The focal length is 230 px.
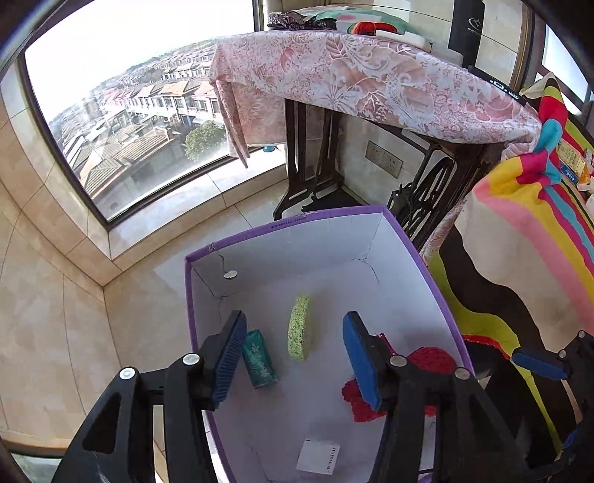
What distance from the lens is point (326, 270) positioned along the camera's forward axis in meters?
0.336

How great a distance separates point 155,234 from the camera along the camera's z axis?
2.791ft

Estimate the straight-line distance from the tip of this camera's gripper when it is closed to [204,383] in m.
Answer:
0.072

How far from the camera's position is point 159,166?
2.976 feet

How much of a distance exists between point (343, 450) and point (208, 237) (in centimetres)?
90.6

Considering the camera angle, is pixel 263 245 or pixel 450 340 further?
pixel 263 245

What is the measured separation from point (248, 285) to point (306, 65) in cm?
38.4

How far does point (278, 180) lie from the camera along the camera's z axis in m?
1.095

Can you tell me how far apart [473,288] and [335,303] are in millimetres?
182

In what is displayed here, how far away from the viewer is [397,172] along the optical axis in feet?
2.542

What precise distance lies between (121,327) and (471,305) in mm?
1066

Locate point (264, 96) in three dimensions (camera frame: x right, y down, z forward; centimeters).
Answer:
(-10.4, -55.6, 65.4)

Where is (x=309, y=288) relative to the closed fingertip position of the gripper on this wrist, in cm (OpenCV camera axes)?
(2.2, 1.0, 18.9)

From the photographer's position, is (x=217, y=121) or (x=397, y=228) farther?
(x=217, y=121)

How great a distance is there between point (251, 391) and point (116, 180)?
3.547 feet

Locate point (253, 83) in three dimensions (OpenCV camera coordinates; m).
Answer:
(-0.100, -0.430, 0.445)

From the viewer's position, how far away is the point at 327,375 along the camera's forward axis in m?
0.252

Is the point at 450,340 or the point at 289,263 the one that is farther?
the point at 289,263

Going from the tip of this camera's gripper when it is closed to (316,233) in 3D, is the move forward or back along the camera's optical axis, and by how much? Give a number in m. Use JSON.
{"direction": "forward", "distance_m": 0.141}

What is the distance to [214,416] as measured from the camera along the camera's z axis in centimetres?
15.2

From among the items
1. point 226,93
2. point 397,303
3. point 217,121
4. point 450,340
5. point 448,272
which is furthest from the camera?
point 217,121

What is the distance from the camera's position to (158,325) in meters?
0.724

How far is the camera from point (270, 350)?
273 millimetres

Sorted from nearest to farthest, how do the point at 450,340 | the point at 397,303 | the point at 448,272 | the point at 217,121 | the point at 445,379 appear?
the point at 445,379, the point at 450,340, the point at 448,272, the point at 397,303, the point at 217,121

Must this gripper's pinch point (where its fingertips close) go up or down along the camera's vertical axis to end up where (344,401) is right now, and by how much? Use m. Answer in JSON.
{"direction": "down", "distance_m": 0.138}

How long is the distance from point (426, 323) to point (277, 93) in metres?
0.495

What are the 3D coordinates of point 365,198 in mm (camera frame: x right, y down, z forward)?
(326, -260, 981)
